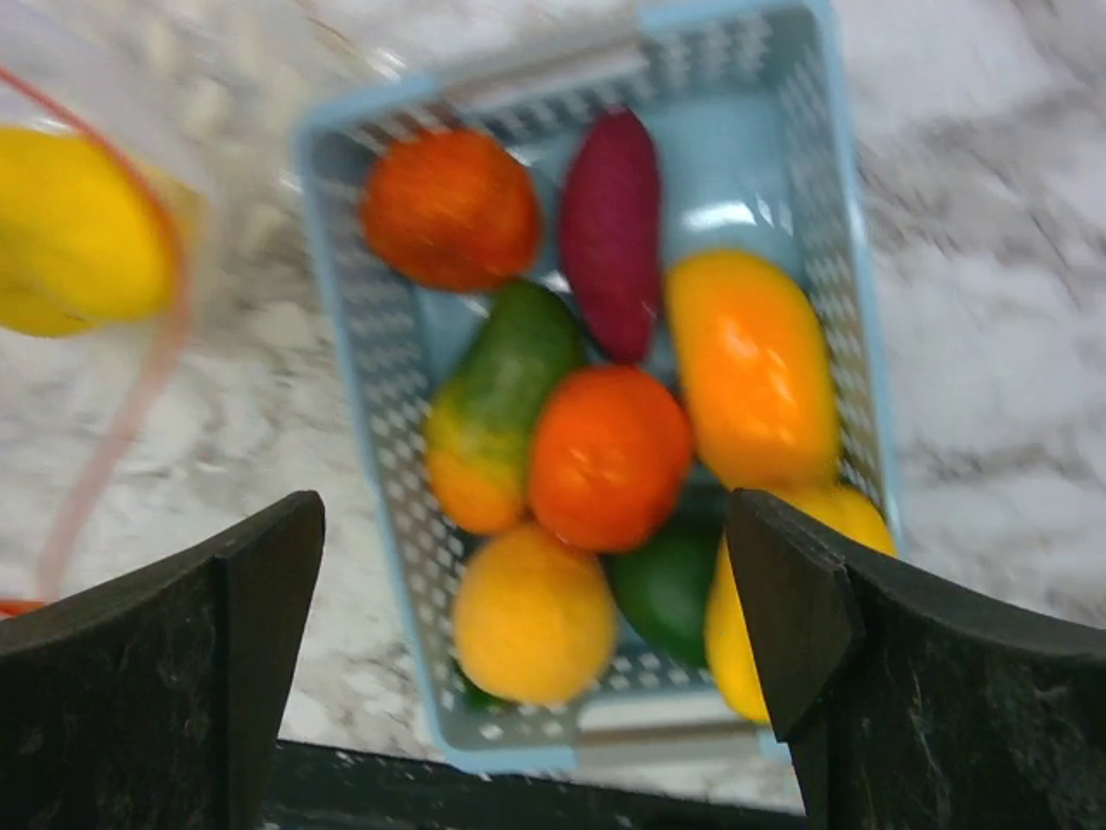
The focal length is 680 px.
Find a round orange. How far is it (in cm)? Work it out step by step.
Pixel: (612, 450)
Endpoints: (576, 545), (641, 371)
Span in pixels = sqrt((641 - 576)^2 + (545 - 371)^2) = 186 px
True span: about 8.1 cm
Distance = focal length * true span / span in pixels = 680 * 8.1 / 186 = 29.6 cm
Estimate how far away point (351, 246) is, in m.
0.30
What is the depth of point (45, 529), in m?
0.43
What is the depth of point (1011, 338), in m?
0.32
